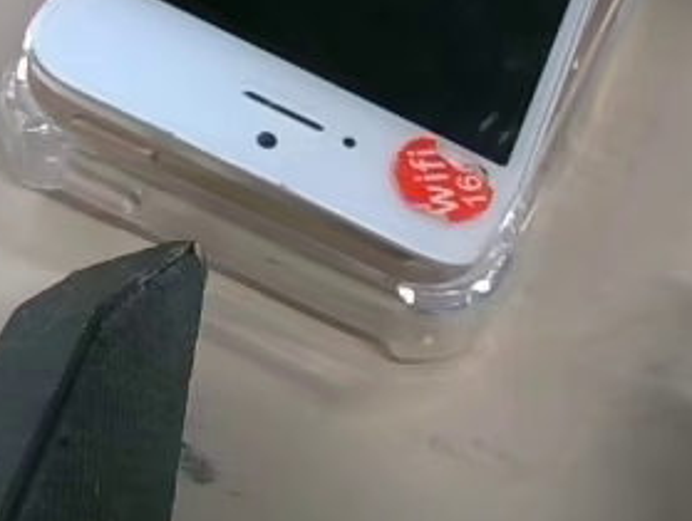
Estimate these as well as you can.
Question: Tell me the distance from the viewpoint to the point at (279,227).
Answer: The z-distance from the camera to the point at (279,227) is 10.6 cm.

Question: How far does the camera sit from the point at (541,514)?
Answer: In this image, the depth of the point at (541,514) is roughly 9.8 cm.

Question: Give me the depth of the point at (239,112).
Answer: Along the camera's viewing axis, the point at (239,112) is 10.8 cm out.

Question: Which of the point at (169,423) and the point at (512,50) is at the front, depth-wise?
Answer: Comparing the point at (169,423) with the point at (512,50), the nearer to the camera is the point at (169,423).

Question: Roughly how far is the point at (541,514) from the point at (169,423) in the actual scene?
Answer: As the crow flies, the point at (541,514) to the point at (169,423) is 3.8 cm.

